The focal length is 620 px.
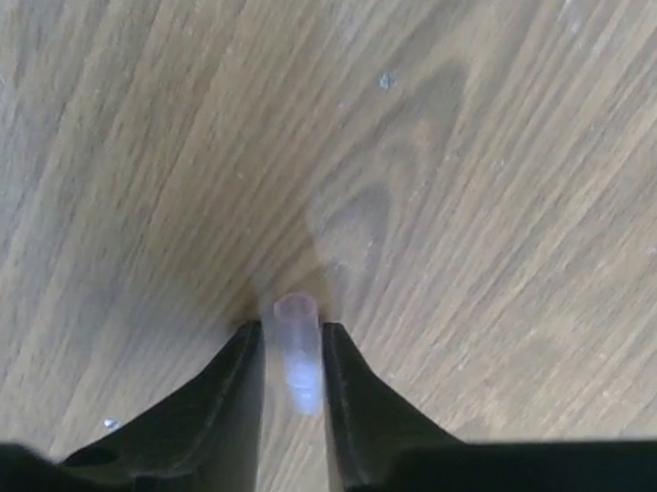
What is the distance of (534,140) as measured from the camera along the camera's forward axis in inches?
5.47

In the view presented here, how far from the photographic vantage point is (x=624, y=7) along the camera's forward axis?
12.7 centimetres

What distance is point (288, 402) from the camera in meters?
0.167

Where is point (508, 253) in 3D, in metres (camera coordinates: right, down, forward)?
(0.045, 0.002, 0.155)

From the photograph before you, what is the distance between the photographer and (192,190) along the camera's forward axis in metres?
0.129

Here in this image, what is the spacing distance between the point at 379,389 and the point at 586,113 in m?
0.081

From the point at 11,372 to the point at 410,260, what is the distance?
0.098m

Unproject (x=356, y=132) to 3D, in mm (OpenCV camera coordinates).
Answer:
(6, -24, 129)

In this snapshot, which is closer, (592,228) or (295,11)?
(295,11)

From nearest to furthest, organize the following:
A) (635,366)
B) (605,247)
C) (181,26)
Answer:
(181,26) → (605,247) → (635,366)

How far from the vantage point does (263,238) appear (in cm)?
13.8

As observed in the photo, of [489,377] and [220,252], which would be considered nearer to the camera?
[220,252]

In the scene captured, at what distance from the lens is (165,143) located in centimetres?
12.3

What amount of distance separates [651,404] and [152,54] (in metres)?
0.183

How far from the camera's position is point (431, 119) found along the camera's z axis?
0.131 metres

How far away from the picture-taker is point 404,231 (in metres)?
0.145

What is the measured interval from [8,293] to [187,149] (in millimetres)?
52

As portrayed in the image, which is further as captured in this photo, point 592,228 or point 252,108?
point 592,228

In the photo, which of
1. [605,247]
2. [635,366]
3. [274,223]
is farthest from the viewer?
[635,366]

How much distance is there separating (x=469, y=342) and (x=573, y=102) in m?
0.068

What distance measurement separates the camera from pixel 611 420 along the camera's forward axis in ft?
0.659

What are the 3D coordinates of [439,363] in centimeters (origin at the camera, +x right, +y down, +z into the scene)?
(3.0, 3.2, 17.1)
